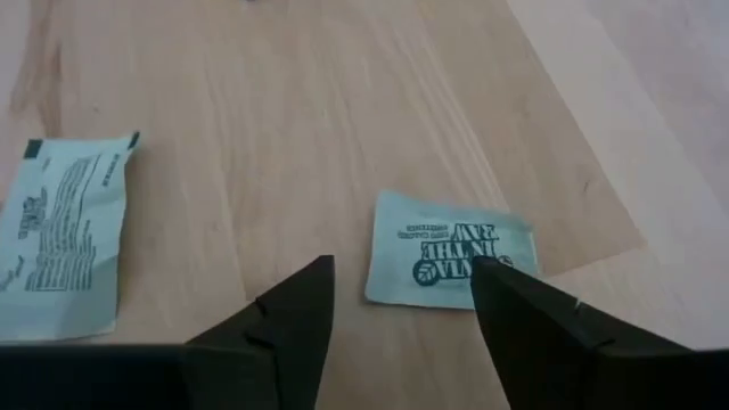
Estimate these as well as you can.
### how much to move the arm left or right and up or down so it lines up with the green-and-white packet seen at (64, 208)
Left by 96 millimetres; up by 19 millimetres.

